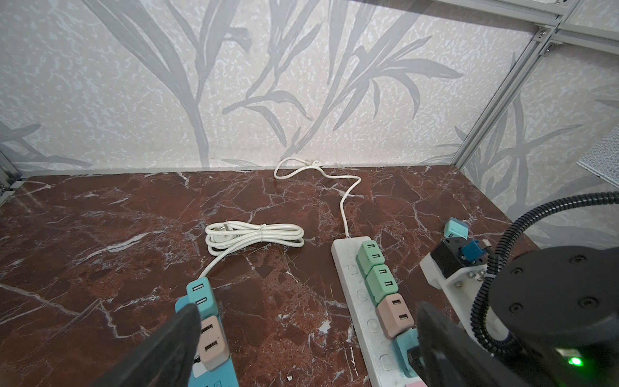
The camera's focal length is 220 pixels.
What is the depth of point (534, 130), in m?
0.57
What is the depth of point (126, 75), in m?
0.42
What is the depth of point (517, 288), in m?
0.13
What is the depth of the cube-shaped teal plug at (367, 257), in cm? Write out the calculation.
Actual size ~ 4.4 cm
Endpoints: (357, 263), (380, 251)
Size in pixels = sqrt((380 - 357)**2 + (263 - 251)**2) = 26 px
Depth = focal length * actual size / size in pixels = 220 * 4.4 / 26 = 37.2 cm
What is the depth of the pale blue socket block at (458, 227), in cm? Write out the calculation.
Actual size ~ 5.6 cm
Endpoints: (444, 227), (468, 228)
Size in pixels = sqrt((468 - 444)**2 + (228 - 227)**2) = 24 px
Depth = focal length * actual size / size in pixels = 220 * 5.6 / 24 = 51.3 cm
